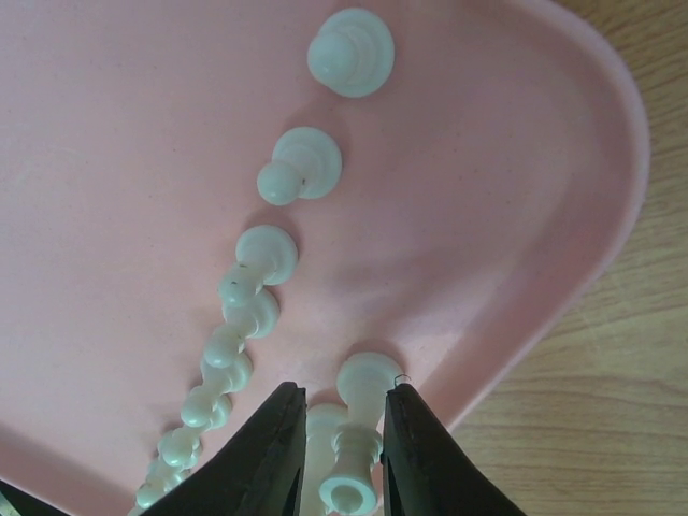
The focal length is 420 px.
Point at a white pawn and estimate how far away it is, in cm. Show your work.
Pixel: (304, 169)
Endpoints: (273, 153), (332, 188)
Size in the image = √((332 - 273)² + (188 - 153)²) = 69 px
True size ≈ 1.5 cm
Distance from the camera = focal length × true size / size in the image = 420 × 1.5 / 69 = 9.1 cm
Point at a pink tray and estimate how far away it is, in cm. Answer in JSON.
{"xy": [488, 194], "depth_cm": 9.2}
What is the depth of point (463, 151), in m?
0.09
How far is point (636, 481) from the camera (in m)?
0.12
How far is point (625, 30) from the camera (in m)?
0.08
